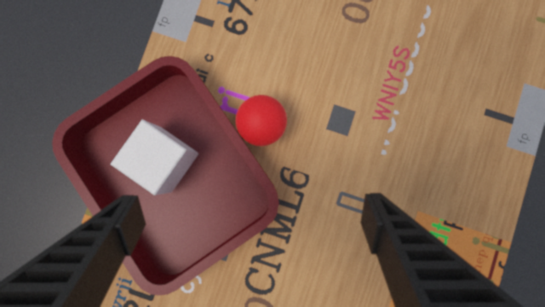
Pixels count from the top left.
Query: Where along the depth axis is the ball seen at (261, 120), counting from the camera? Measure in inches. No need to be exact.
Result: 9 in
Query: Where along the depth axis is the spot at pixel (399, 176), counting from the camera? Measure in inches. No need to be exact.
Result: 10 in
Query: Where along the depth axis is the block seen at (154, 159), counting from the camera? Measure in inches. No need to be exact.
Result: 9 in
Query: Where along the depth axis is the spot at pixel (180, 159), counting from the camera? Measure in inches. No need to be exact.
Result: 9 in
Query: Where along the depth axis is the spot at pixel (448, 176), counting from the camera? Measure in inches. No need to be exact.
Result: 10 in
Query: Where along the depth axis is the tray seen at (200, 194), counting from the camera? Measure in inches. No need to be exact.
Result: 10 in
